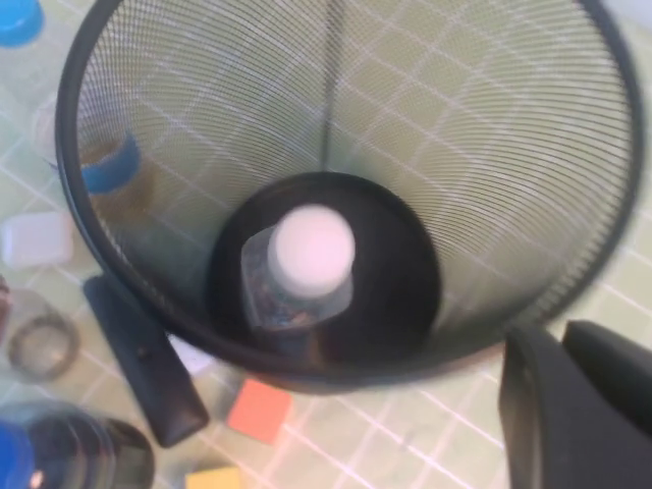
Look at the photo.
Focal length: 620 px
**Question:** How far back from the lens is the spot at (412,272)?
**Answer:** 19.4 inches.

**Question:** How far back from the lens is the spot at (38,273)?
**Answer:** 19.7 inches.

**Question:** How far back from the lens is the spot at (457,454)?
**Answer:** 18.6 inches.

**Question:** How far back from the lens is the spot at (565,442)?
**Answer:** 3.0 inches.

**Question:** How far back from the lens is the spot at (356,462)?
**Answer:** 18.3 inches.

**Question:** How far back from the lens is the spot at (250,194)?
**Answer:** 19.4 inches.

